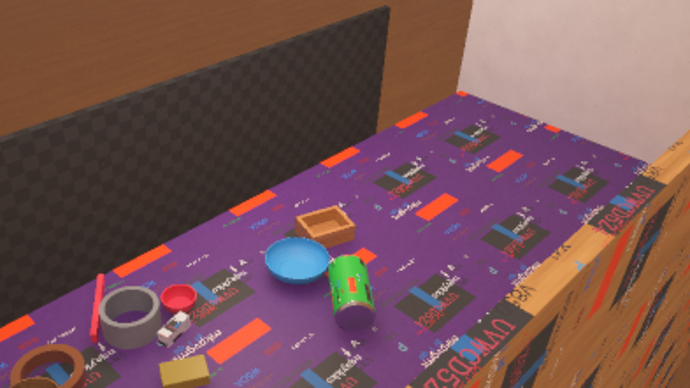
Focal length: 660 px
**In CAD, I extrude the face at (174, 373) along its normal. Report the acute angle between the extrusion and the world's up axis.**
~1°.

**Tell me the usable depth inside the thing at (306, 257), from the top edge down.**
~3.1 centimetres.

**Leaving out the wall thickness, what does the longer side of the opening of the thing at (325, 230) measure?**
~7.6 centimetres.

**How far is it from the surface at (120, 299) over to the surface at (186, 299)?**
~11.1 centimetres.

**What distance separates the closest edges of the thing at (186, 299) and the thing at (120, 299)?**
~1.0 centimetres.

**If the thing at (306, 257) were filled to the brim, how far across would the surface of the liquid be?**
~11.2 centimetres.

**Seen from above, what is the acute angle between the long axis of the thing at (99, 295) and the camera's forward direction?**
~15°.

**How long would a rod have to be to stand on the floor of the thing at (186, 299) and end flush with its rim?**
~2.0 centimetres.

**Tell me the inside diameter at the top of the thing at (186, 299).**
~5.4 centimetres.

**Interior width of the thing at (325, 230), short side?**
~5.6 centimetres.

